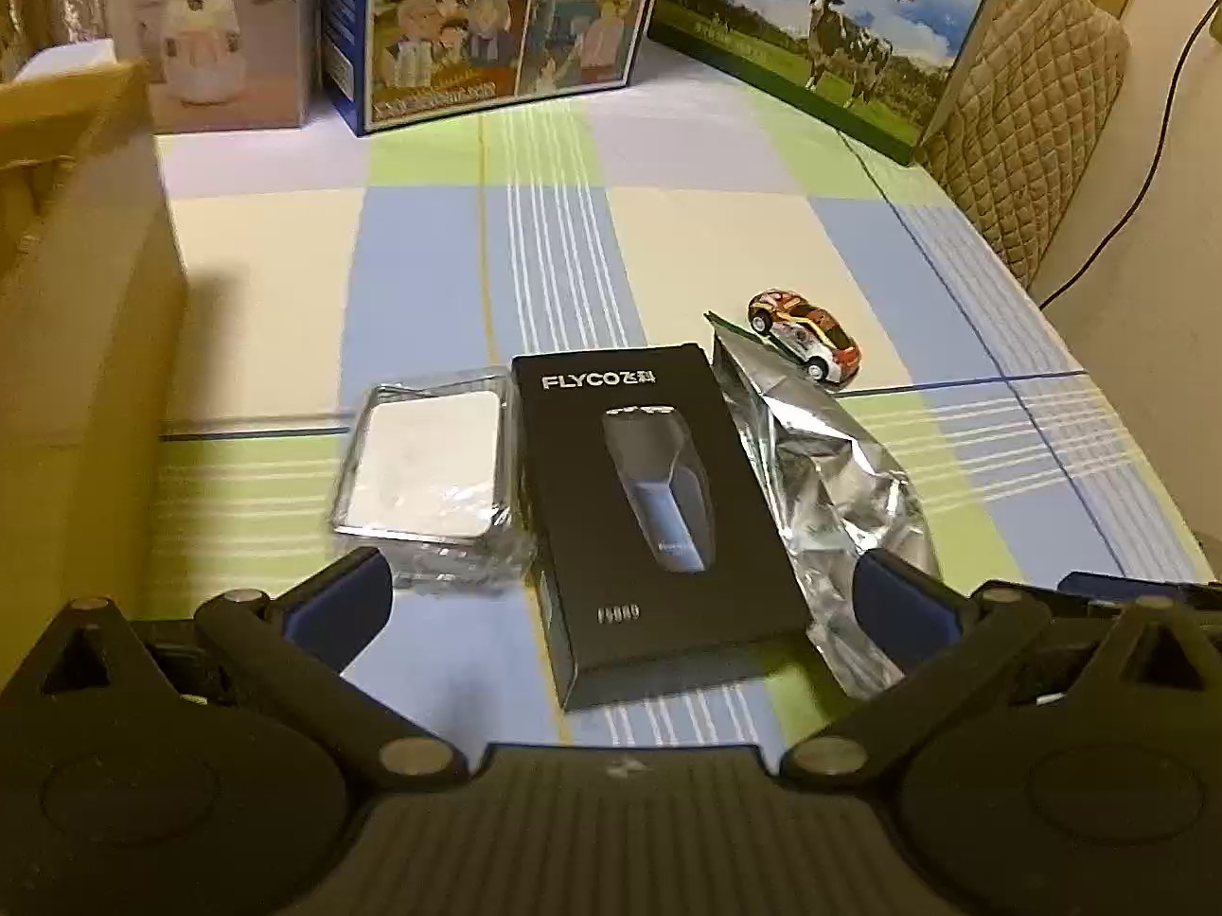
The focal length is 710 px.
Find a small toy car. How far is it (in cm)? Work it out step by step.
Position in the image: (808, 332)
Edges: (758, 294), (854, 374)
Size in pixels = √((854 - 758)² + (374 - 294)²) = 125 px
True size ≈ 6.4 cm
Depth = focal length · true size / size in pixels = 710 · 6.4 / 125 = 36.4 cm
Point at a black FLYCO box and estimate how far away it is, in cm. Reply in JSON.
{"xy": [666, 571], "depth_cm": 21.6}
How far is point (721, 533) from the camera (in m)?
0.23
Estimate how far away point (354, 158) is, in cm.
40.2
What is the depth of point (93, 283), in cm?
18.2
